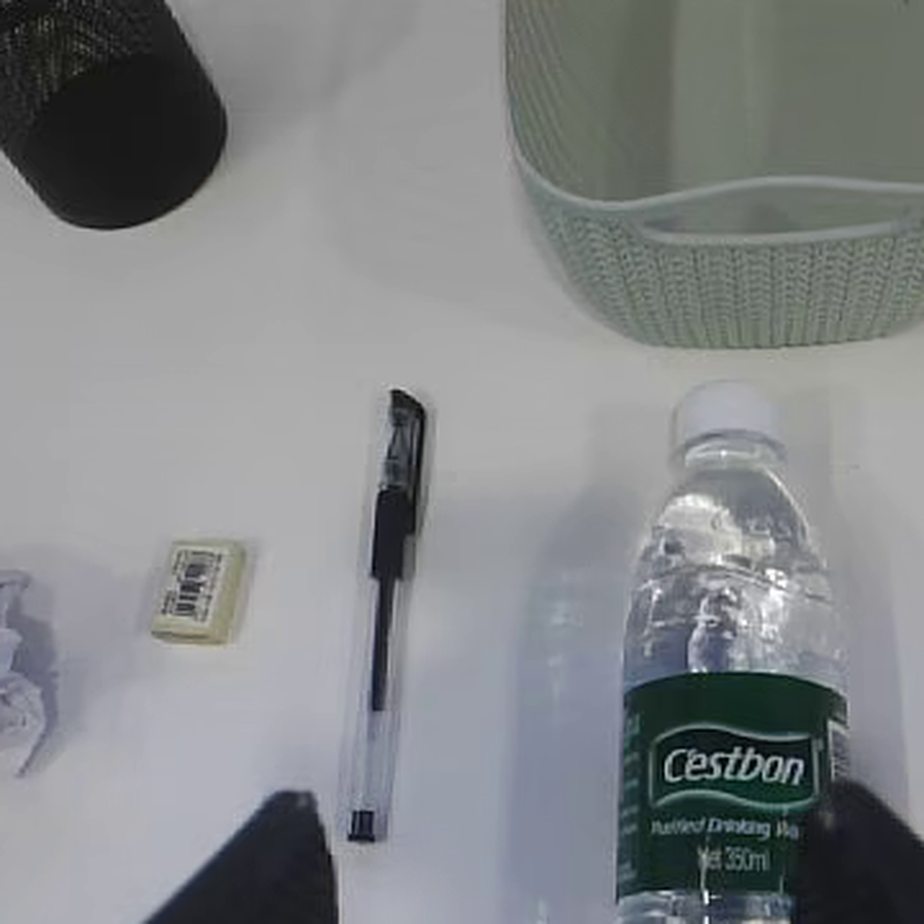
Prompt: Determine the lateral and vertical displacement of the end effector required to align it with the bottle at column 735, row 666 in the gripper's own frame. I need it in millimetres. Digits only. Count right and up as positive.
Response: 48, -83

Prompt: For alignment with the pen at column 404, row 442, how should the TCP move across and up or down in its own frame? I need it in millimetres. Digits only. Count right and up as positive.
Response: -45, -64

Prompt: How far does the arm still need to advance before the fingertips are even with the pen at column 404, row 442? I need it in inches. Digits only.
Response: 11.7

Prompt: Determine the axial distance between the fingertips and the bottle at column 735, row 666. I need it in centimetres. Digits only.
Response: 17.7

